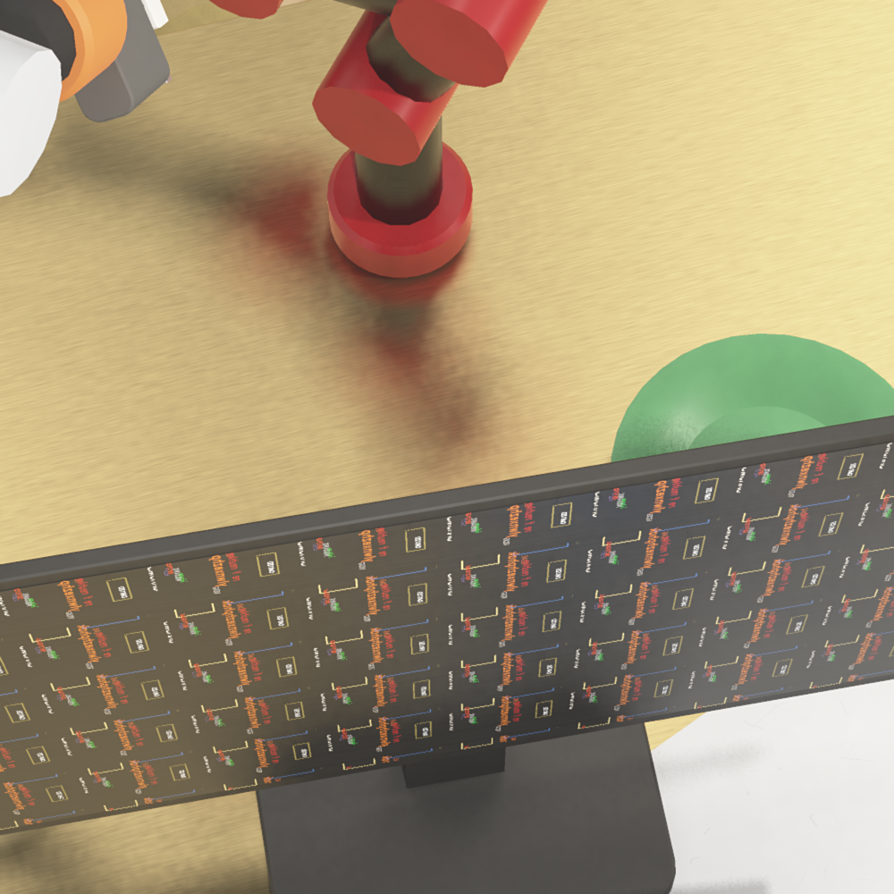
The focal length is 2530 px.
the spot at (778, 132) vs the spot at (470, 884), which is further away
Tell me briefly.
My answer is the spot at (778, 132).

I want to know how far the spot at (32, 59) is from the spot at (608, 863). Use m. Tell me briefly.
approx 0.59 m

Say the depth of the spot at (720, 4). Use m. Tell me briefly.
1.63 m from the camera.

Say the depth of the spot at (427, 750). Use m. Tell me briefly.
1.31 m from the camera.

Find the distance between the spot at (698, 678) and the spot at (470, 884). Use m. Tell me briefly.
They're about 0.19 m apart.

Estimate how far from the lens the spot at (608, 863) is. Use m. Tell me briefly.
Around 1.38 m.

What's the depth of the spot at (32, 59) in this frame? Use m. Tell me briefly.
Estimated at 1.01 m.

